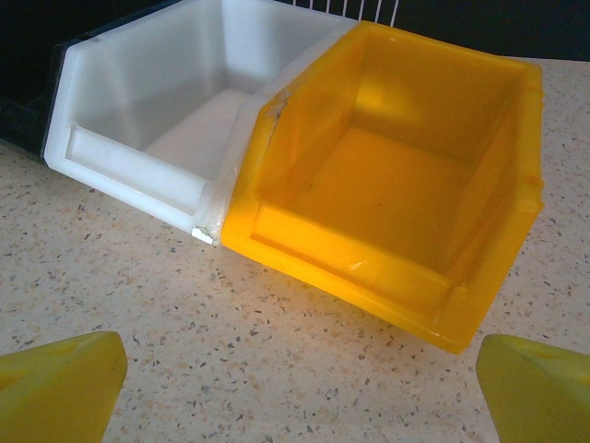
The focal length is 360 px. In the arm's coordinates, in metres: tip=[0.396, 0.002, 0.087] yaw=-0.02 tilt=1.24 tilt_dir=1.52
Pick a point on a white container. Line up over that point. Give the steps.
White container: at (160, 97)
Where the gripper would land: (286, 431)
Gap right in the picture: about -0.099 m
Gap up in the picture: about 0.202 m
Picture right, in the arm's axes = (cos(yaw), sin(yaw)) = (cos(-0.02), sin(-0.02)) = (1.000, -0.020)
Picture up, in the arm's axes = (-sin(yaw), cos(yaw)) = (0.020, 1.000)
Move = gap right * picture right + gap up * picture up = -0.099 * (1.000, -0.020) + 0.202 * (0.020, 1.000) = (-0.095, 0.204) m
Goal = tip + move = (0.396, 0.002) + (-0.095, 0.204) = (0.301, 0.206) m
Distance to move = sqrt((-0.095)^2 + 0.204^2) = 0.225 m
Lined up before moving (within 0.02 m)? 0.225 >= 0.02, so no
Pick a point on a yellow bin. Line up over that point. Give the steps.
Yellow bin: at (388, 189)
Where the gripper would land: (286, 431)
Gap right in the picture: about 0.065 m
Gap up in the picture: about 0.149 m
Picture right, in the arm's axes = (cos(yaw), sin(yaw)) = (cos(-0.02), sin(-0.02)) = (1.000, -0.020)
Picture up, in the arm's axes = (-sin(yaw), cos(yaw)) = (0.020, 1.000)
Move = gap right * picture right + gap up * picture up = 0.065 * (1.000, -0.020) + 0.149 * (0.020, 1.000) = (0.068, 0.148) m
Goal = tip + move = (0.396, 0.002) + (0.068, 0.148) = (0.464, 0.150) m
Distance to move = sqrt(0.068^2 + 0.148^2) = 0.163 m
Lined up before moving (within 0.02 m)? 0.163 >= 0.02, so no
